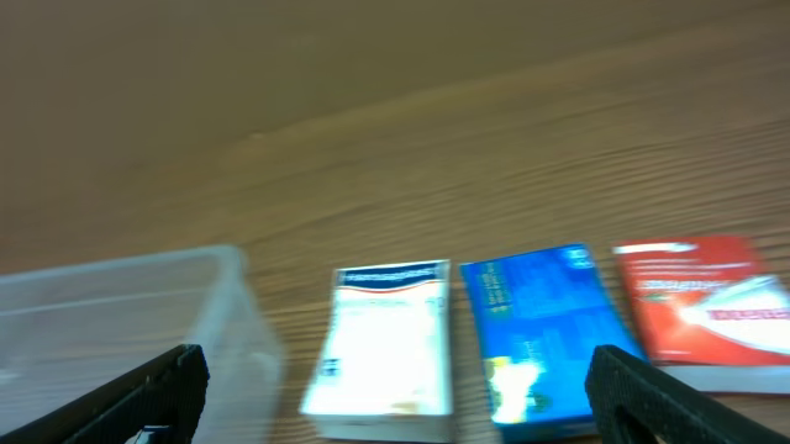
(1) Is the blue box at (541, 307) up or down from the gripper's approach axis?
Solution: down
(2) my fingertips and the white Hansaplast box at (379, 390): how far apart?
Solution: roughly 131 millimeters
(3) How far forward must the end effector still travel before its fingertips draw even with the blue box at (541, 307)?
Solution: roughly 120 millimeters
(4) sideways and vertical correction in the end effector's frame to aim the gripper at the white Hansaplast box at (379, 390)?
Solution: left by 7 millimeters, down by 100 millimeters
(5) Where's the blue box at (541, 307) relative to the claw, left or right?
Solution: right
